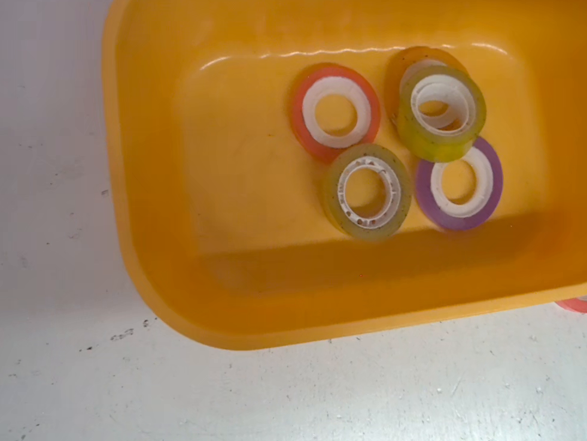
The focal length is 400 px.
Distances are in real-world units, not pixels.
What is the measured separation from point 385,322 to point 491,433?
12.6 cm

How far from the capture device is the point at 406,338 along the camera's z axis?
228mm

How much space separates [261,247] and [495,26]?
7.41 inches

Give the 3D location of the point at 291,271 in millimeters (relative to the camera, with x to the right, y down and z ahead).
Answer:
(0, 28, 233)

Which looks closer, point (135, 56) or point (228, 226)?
point (135, 56)

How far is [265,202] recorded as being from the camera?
238 mm

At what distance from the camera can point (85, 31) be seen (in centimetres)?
25.0

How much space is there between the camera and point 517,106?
0.818 feet

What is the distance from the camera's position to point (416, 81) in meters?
0.22

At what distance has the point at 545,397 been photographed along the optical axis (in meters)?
0.22

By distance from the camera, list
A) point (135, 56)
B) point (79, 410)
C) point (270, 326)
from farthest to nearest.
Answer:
point (79, 410) → point (135, 56) → point (270, 326)

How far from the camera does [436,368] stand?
226 mm

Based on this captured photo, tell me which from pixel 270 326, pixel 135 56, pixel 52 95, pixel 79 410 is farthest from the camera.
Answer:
pixel 52 95

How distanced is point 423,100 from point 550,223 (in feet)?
0.35

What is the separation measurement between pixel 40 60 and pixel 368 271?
0.692 feet

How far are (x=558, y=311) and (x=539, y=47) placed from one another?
15.1cm

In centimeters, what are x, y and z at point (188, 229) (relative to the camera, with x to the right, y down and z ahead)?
(-5.7, 0.6, 23.4)

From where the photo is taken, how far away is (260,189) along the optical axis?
9.43 inches

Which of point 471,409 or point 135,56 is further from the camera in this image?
point 471,409

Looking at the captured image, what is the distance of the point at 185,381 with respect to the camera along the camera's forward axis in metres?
0.22

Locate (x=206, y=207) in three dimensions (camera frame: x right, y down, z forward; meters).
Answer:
(-0.047, -0.006, 0.237)

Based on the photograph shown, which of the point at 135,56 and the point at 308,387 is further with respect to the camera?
the point at 308,387

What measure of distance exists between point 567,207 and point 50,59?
0.998 ft
